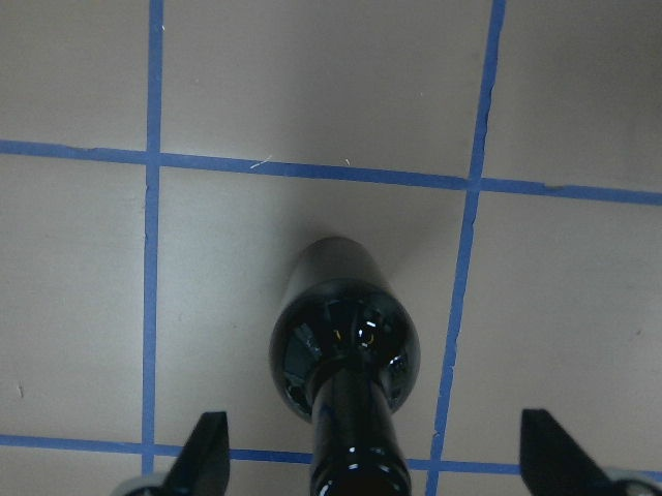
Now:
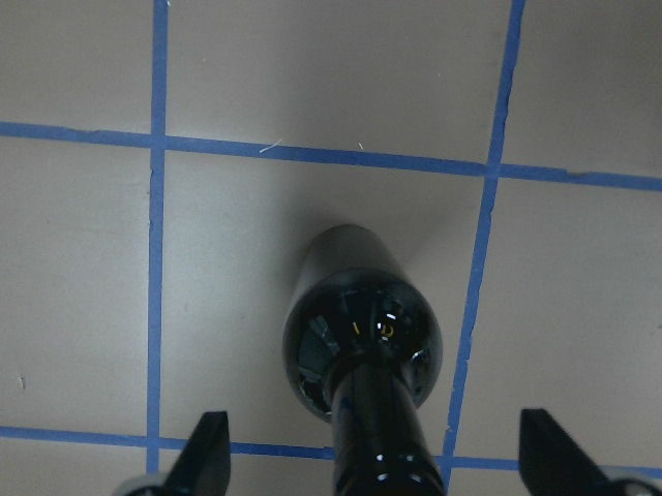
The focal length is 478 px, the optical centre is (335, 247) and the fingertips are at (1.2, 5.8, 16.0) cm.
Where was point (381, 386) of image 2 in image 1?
[358, 388]
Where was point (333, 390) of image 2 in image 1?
[315, 393]
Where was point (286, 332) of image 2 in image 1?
[272, 340]
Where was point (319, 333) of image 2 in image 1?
[303, 340]
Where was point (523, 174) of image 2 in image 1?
[503, 187]
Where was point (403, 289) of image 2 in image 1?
[384, 299]
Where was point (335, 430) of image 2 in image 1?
[315, 428]
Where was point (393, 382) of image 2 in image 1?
[370, 385]
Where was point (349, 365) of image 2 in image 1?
[329, 369]
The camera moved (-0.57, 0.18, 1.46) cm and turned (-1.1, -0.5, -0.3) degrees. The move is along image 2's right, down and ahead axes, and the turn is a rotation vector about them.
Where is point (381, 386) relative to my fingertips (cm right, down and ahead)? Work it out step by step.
Same point in image 1: (358, 388)
Lens distortion: small
Without the rotation = (358, 388) rotated by (1.1, 0.5, 0.3) degrees = (361, 378)
Parallax in x = 361 - 381 = -20 px
Pixels from centre = 361 - 335 = 26 px
Depth = (focal length * move right - pixels from centre * move ahead) / parallax = (478 * (-0.57) - 26 * 1.46) / (-20) = (-272.46 - 37.96) / (-20) = -310.42 / (-20) = 15.5 cm
Right of the camera = (x - centre x) * depth / focal length = (381 - 335) * 15.5 / 478 = 1.5 cm
Down from the camera = (y - centre y) * depth / focal length = (386 - 247) * 15.5 / 478 = 4.5 cm
From the fingertips = (right, down, depth) - fingertips = (1.5, 4.5, 15.5) - (1.2, 5.8, 16.0) = (0.3, -1.3, -0.5) cm
Would the fingertips close on that exact spot? maybe
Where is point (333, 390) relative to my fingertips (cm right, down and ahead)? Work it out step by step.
Same point in image 1: (315, 393)
Lens distortion: small, but there's too little parallax to triangulate reliably
Depth ≈ 17.5 cm
Right of the camera = (x - centre x) * depth / focal length = (333 - 335) * 17.5 / 478 = -0.1 cm
Down from the camera = (y - centre y) * depth / focal length = (390 - 247) * 17.5 / 478 = 5.2 cm
From the fingertips = (right, down, depth) - fingertips = (-0.1, 5.2, 17.5) - (1.2, 5.8, 16.0) = (-1.3, -0.6, 1.5) cm
Would the fingertips close on that exact spot? no
